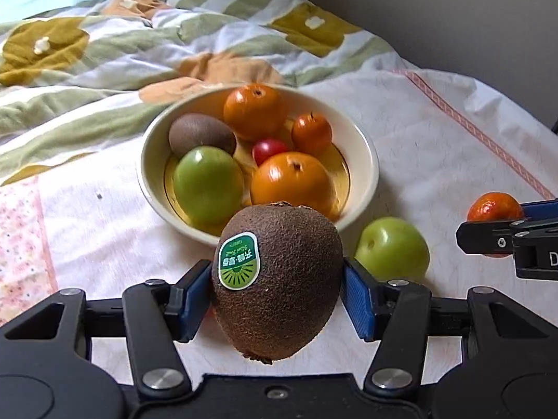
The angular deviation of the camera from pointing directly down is 40 deg.
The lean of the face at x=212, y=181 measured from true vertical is 46 deg.
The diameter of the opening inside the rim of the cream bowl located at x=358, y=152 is 19 cm.
